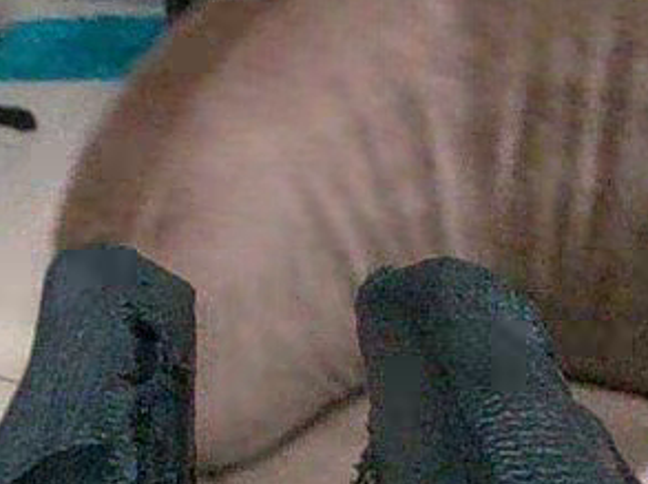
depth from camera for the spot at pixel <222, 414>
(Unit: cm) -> roughly 62.9 cm
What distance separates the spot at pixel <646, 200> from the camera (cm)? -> roughly 64.7 cm
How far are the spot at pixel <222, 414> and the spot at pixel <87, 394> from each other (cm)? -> roughly 57.5 cm
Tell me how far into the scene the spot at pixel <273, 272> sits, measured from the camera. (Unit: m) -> roughly 0.621 m
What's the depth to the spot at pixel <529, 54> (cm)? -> roughly 64.0 cm
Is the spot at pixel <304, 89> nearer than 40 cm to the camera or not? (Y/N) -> N
